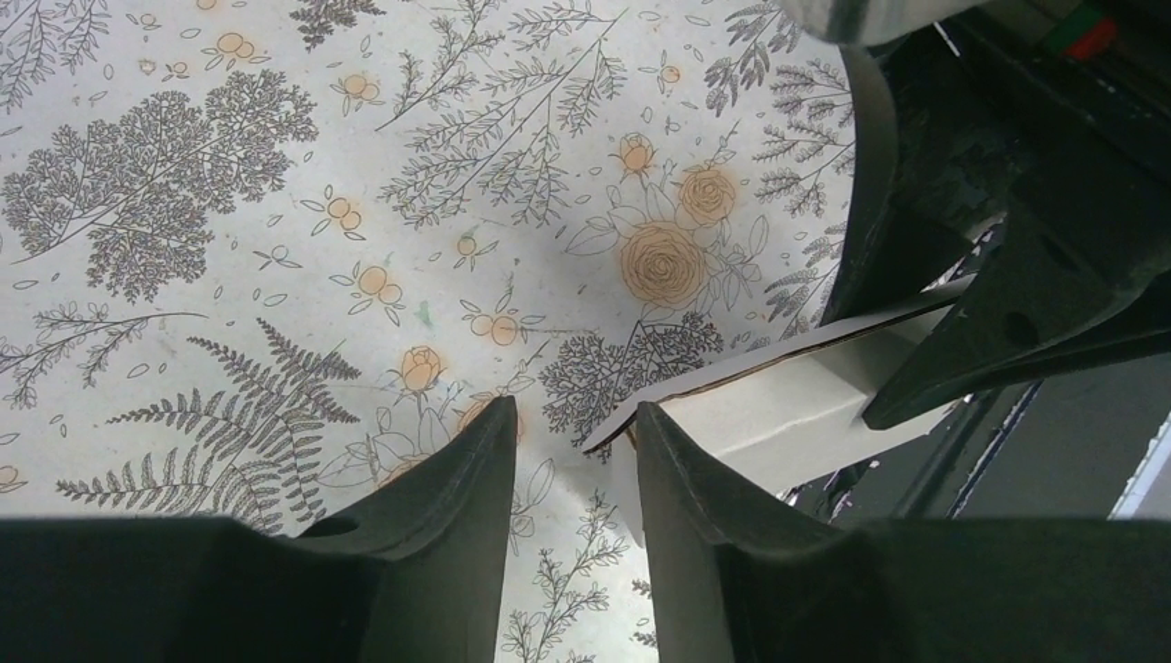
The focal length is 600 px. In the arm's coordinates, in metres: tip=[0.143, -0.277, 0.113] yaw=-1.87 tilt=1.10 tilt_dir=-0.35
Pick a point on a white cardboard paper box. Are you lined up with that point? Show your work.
White cardboard paper box: pixel (767, 406)
Going straight down, the gripper lands at: (555, 436)
Gap right in the picture: about 0.054 m
Gap up in the picture: about 0.004 m
Picture right, in the arm's axes = (cos(yaw), sin(yaw)) = (cos(-1.87), sin(-1.87)) = (-0.295, -0.956)
Picture up, in the arm's axes = (-sin(yaw), cos(yaw)) = (0.956, -0.295)
Move = gap right * picture right + gap up * picture up = 0.054 * (-0.295, -0.956) + 0.004 * (0.956, -0.295) = (-0.012, -0.053) m
New position = tip + move = (0.143, -0.277) + (-0.012, -0.053) = (0.131, -0.330) m
Length of the move = sqrt((-0.012)^2 + (-0.053)^2) = 0.054 m
Lined up (within 0.02 m)? 0.054 >= 0.02, so no
